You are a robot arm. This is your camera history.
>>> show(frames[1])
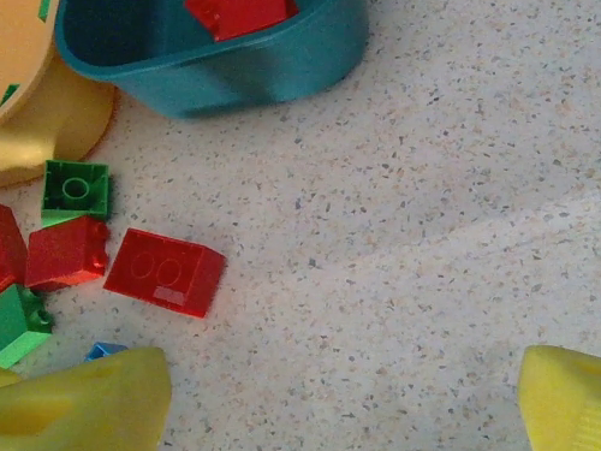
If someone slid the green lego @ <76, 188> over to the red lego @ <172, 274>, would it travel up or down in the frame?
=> Down.
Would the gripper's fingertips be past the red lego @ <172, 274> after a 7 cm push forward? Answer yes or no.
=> No.
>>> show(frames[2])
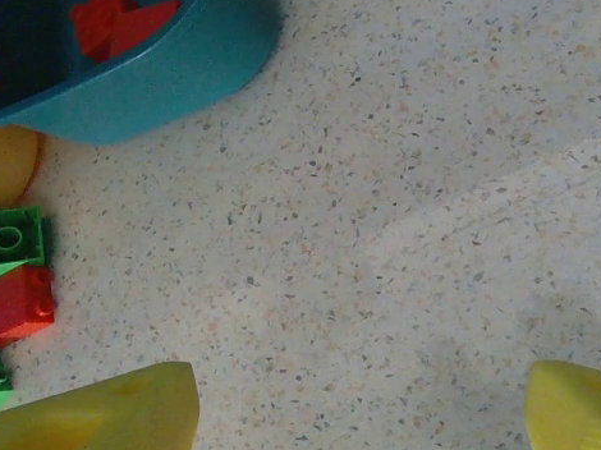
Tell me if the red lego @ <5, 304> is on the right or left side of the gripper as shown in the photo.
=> Left.
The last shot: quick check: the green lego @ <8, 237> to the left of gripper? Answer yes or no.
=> Yes.
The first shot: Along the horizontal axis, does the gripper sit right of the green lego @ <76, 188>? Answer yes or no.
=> Yes.
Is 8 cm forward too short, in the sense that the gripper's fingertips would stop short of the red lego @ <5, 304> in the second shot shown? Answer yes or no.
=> Yes.
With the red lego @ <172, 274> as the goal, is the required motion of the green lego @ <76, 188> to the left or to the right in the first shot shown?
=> Right.
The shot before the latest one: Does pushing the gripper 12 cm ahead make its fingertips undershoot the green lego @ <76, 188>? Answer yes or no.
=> Yes.
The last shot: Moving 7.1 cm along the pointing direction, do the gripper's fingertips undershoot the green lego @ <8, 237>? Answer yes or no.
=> Yes.
